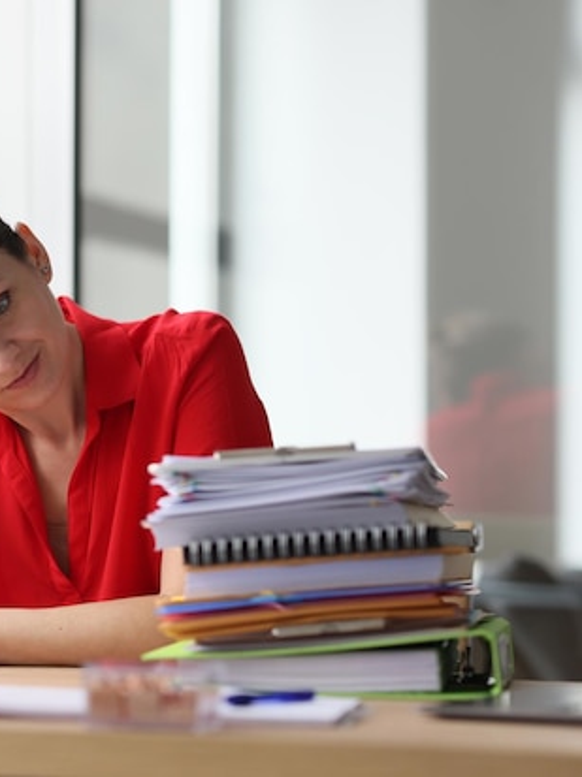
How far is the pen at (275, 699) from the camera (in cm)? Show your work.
Edge pixels: (225, 700), (315, 695)
True span parallel to the image plane ≈ 7.2 cm
Apparent span = √((315 - 225)² + (700 - 695)²) = 90 px
Focal length ≈ 2460 px
Depth = focal length × true span / apparent span = 2460 × 7.2 / 90 = 196.8 cm
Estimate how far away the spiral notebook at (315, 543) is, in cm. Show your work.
Edge pixels: (184, 553), (483, 534)
True span parallel to the image plane ≈ 25.4 cm
Apparent span = √((483 - 184)² + (553 - 534)²) = 300 px
Depth = focal length × true span / apparent span = 2460 × 25.4 / 300 = 208.3 cm
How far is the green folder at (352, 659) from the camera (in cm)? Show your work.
Edge pixels: (147, 659), (511, 629)
True span parallel to the image plane ≈ 30.8 cm
Apparent span = √((511 - 147)² + (659 - 629)²) = 365 px
Depth = focal length × true span / apparent span = 2460 × 30.8 / 365 = 207.6 cm
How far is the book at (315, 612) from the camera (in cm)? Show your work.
Edge pixels: (159, 628), (472, 605)
True span parallel to the image plane ≈ 26.5 cm
Apparent span = √((472 - 159)² + (628 - 605)²) = 314 px
Depth = focal length × true span / apparent span = 2460 × 26.5 / 314 = 207.6 cm
